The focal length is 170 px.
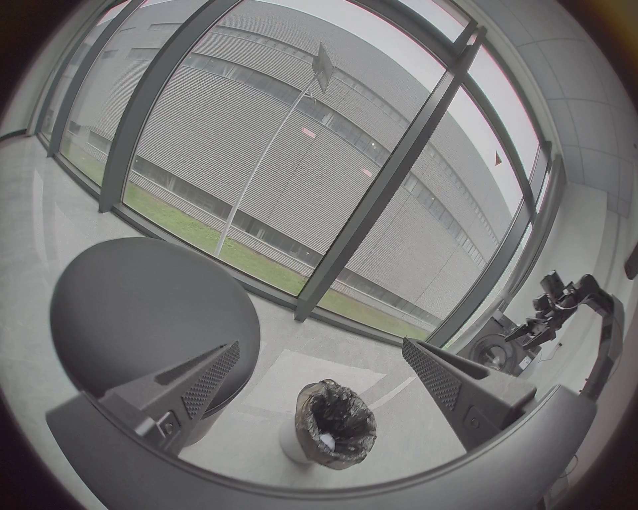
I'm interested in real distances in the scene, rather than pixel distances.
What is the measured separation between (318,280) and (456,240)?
104.0 cm

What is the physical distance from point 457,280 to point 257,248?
156.7 cm

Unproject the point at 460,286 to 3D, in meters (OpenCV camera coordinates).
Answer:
(1.245, 0.275, 1.263)

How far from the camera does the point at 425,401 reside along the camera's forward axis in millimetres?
840

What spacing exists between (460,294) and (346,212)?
134.9 centimetres

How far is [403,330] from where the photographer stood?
4.540 feet

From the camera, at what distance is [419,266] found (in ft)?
3.638

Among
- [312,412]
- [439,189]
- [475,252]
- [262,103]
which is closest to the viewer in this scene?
[312,412]

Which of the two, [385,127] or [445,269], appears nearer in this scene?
[385,127]

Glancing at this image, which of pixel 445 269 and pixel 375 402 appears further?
pixel 445 269

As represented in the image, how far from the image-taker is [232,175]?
0.777m

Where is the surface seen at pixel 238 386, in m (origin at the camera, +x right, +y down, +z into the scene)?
(-0.097, 0.155, 0.161)

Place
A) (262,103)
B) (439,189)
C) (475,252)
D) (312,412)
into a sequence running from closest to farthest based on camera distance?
(312,412) < (262,103) < (439,189) < (475,252)

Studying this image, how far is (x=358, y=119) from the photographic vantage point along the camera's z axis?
0.727 m

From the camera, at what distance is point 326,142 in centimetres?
76.6

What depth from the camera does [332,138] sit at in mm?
759

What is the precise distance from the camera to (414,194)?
0.900 metres

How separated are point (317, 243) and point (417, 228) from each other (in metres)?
0.635

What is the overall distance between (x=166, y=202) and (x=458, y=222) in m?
1.898

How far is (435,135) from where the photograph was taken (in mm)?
756

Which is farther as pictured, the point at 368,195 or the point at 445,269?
the point at 445,269

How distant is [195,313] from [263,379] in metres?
0.545

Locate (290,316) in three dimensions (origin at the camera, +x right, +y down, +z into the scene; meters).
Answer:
(-0.181, 0.362, 0.984)
